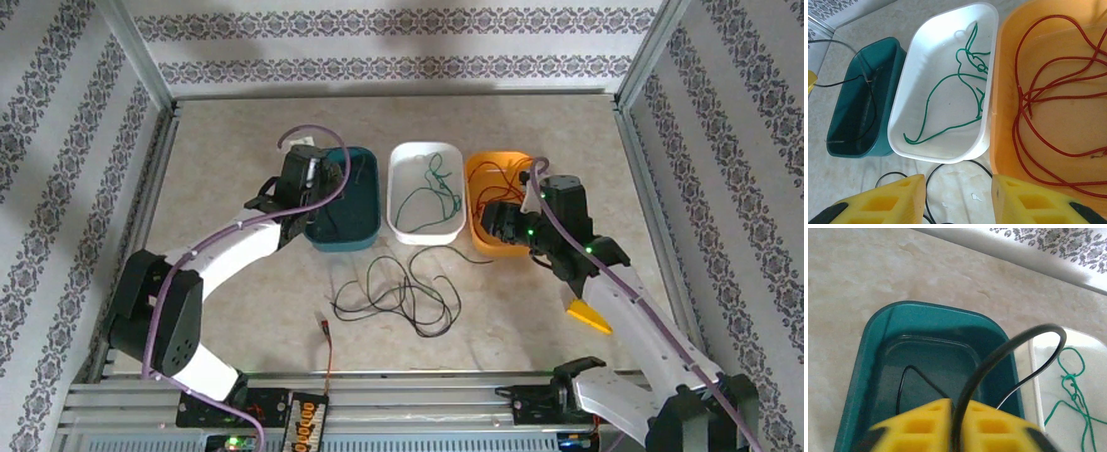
State whether the teal bin at 869,335 appears left or right of the gripper. Answer in a sentence. For alignment with the teal bin at 869,335, the direction of travel is left.
What is the vertical displacement of the teal bin at 869,335 from the gripper axis in the gripper's own frame? Answer in a sentence. In end-effector coordinates, the vertical delta from the gripper's pointing axis to the teal bin at 869,335 is 0.1 centimeters up.
